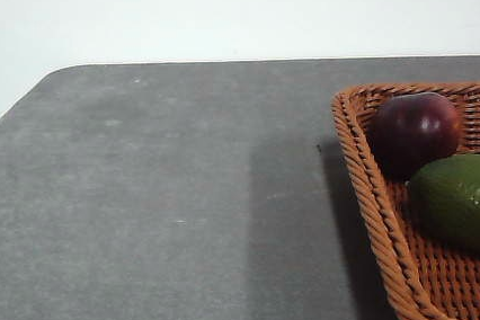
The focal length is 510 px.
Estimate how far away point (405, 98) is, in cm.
36.9
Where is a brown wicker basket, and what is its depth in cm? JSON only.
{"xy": [453, 298], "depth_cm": 27.7}
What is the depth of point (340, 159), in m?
0.440
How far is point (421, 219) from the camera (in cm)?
31.5
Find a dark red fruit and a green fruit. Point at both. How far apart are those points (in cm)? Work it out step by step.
Dark red fruit: pixel (415, 131), depth: about 35.4 cm
Green fruit: pixel (463, 195), depth: about 28.8 cm
Offset across the image: about 4.8 cm
Depth offset = 35.4 - 28.8 = 6.6 cm
Straight-line distance = sqrt(offset across the image^2 + depth offset^2) = sqrt(4.8^2 + 6.6^2) = 8.2 cm
